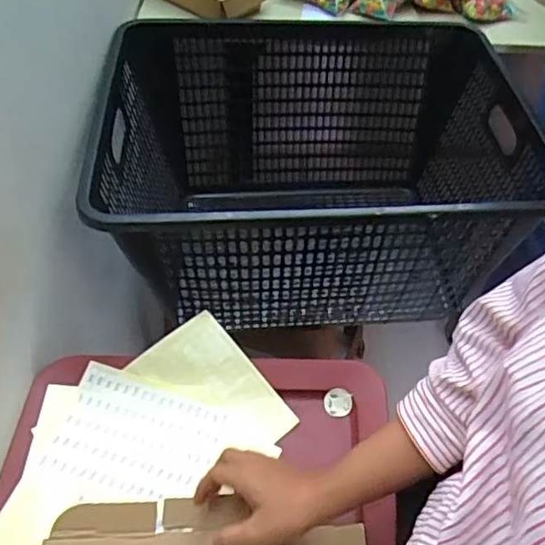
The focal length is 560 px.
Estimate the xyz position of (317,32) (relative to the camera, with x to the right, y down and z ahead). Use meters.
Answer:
(0.072, -0.383, 0.871)

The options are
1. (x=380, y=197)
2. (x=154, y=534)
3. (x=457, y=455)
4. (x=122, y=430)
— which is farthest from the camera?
(x=380, y=197)

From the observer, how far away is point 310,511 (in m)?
0.436

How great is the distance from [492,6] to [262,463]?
836mm

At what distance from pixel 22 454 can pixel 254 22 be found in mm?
669

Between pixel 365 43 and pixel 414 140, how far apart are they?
0.209m

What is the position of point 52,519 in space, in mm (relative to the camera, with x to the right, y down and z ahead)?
(-197, 222, 539)

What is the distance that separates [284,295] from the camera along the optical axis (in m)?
0.742

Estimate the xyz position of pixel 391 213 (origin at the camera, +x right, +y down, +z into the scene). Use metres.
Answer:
(0.126, -0.063, 0.586)

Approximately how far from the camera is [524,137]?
721 mm

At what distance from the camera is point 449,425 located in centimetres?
40.0

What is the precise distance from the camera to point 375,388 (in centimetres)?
60.3

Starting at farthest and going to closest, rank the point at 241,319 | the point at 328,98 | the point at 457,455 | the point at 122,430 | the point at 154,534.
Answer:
1. the point at 328,98
2. the point at 241,319
3. the point at 122,430
4. the point at 154,534
5. the point at 457,455

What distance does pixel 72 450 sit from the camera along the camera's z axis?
58.2cm

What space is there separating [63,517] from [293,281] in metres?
0.347

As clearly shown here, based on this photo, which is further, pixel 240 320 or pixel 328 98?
pixel 328 98

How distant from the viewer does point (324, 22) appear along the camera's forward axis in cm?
87.0

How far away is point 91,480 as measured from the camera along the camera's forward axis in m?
0.565

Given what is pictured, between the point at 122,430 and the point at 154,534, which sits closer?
the point at 154,534

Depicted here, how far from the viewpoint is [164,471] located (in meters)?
0.569

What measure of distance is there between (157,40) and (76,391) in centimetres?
51.5

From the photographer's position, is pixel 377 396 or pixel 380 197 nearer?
pixel 377 396

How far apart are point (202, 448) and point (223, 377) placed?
2.95 inches
